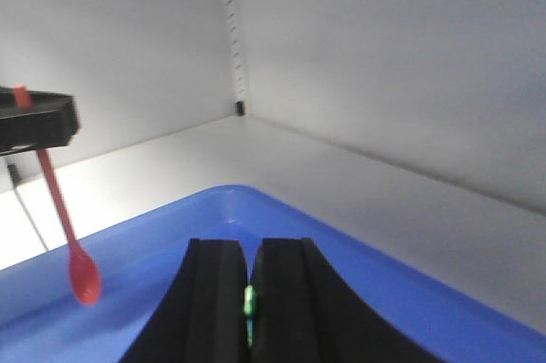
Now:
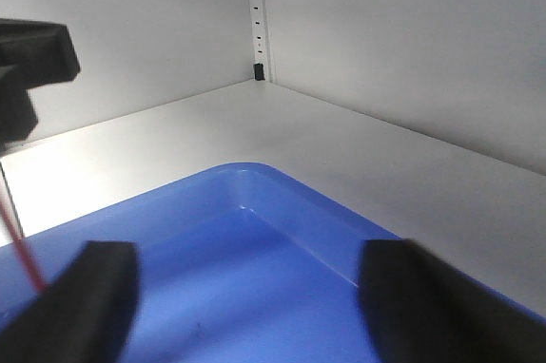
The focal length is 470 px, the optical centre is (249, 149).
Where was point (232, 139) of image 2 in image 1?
[220, 166]
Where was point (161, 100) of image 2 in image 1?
[155, 134]
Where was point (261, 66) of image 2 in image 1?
[241, 103]
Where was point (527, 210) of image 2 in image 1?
[452, 217]
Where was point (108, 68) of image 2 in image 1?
[110, 108]
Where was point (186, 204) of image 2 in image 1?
[187, 219]
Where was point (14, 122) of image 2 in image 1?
moved
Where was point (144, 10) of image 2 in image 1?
[141, 58]
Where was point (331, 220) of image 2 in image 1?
[301, 226]
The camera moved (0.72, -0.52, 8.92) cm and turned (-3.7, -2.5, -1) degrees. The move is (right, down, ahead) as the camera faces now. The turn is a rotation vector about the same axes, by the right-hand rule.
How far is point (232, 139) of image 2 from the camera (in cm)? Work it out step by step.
Match in image 1: (220, 166)
Lens distortion: small
With the camera's turn undone = (220, 166) rotated by (3.7, 2.5, 1) degrees = (241, 135)
Disparity in x = 241 - 232 = 9 px, too small to triangulate
Depth by eye ≈ 49.3 cm
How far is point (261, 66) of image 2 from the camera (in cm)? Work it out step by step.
Match in image 1: (241, 103)
Lens distortion: small
With the camera's turn undone = (241, 103) rotated by (3.7, 2.5, 1) degrees = (263, 72)
Disparity in y = 72 - 66 = 6 px, too small to triangulate
Depth by eye ≈ 66.3 cm
